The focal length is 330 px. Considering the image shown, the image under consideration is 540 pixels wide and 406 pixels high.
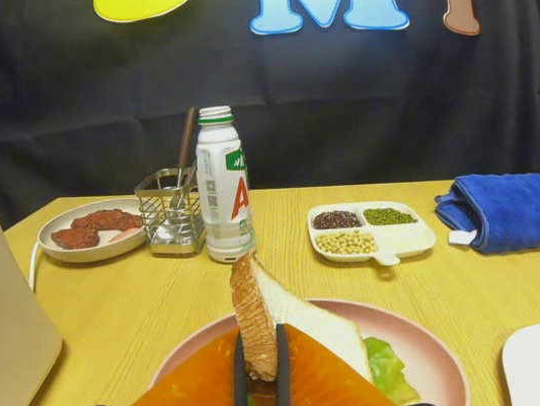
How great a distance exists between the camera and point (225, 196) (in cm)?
38.5

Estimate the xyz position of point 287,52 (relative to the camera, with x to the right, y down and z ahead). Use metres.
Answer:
(0.040, -0.387, 0.674)

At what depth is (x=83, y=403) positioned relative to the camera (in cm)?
19.2

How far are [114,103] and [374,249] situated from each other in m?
0.68

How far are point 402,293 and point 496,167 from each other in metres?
0.74

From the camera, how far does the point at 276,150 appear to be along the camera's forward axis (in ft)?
2.48

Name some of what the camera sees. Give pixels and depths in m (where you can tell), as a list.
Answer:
- pink plate [433, 361]: 0.203 m
- folded blue towel [508, 212]: 0.359 m
- wooden table [113, 311]: 0.323 m
- white bottle [223, 185]: 0.379 m
- wire utensil holder [169, 210]

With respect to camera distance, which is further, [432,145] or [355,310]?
[432,145]

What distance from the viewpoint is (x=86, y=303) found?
0.33 metres

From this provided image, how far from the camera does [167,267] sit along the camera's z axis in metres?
0.41

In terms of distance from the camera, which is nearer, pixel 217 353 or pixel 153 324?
pixel 217 353

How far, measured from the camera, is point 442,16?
24.96 inches

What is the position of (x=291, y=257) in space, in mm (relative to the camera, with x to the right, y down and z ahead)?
(28, 81, 426)

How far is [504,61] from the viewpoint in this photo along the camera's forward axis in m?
0.68

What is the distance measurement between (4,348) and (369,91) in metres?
0.81

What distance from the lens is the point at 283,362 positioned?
0.355 feet

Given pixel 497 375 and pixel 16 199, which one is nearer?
pixel 497 375

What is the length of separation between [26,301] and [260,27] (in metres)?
0.73
